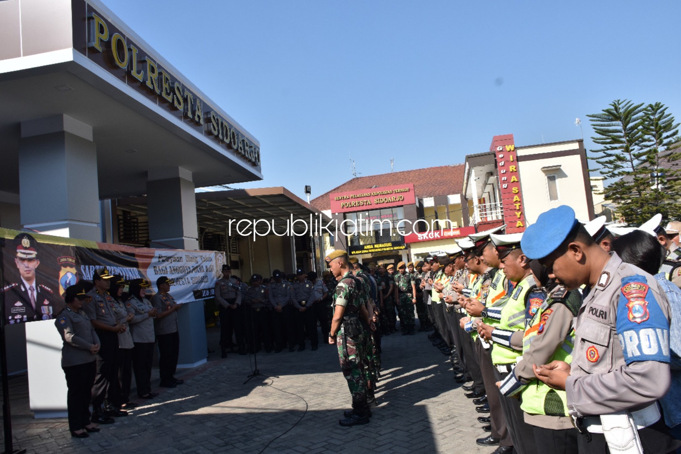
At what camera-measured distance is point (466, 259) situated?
18.2 ft

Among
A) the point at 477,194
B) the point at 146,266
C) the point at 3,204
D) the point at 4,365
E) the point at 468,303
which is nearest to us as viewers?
the point at 468,303

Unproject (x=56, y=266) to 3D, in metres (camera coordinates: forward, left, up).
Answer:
(6.18, 3.57, -0.49)

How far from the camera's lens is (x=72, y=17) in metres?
5.66

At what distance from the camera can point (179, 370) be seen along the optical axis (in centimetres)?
958

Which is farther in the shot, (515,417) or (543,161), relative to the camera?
(543,161)

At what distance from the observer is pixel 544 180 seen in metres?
27.2

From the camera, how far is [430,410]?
5.97 m

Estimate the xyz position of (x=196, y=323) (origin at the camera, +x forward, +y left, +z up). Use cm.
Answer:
(995, 292, -195)

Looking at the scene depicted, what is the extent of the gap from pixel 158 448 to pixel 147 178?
699 cm

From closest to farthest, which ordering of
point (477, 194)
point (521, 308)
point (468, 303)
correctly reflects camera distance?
point (521, 308) → point (468, 303) → point (477, 194)

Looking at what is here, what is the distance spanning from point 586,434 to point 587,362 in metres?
0.33

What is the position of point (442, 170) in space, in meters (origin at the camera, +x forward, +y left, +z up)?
(47.94, -9.95, 5.55)

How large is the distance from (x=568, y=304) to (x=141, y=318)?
21.6ft

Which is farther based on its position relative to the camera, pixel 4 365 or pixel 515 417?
pixel 4 365

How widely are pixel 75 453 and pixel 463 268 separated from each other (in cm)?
562

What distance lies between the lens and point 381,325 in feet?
44.4

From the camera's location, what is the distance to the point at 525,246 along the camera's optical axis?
2.12m

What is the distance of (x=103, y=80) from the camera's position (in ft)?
19.6

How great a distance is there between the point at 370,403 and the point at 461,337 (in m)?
1.46

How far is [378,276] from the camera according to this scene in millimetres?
13312

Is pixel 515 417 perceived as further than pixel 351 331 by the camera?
No

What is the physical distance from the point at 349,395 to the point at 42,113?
5.87 metres
